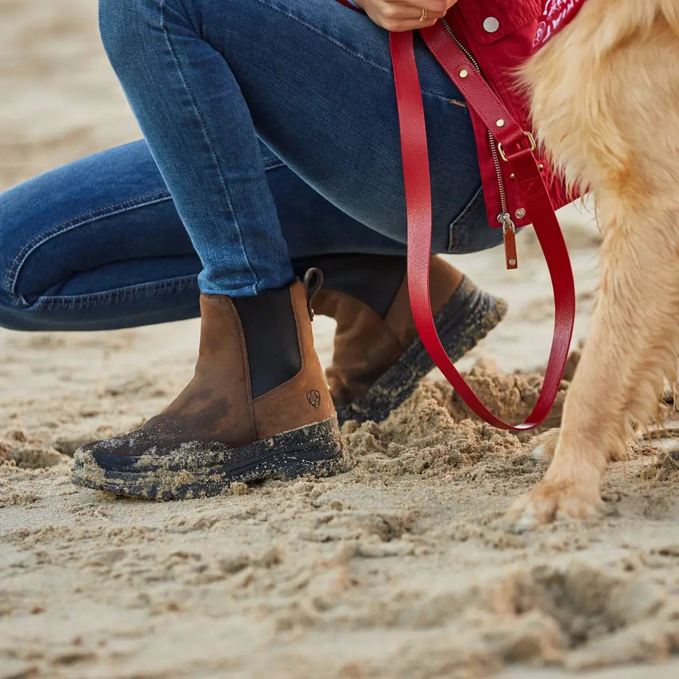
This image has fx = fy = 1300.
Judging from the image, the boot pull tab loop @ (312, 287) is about 0.2 feet long.
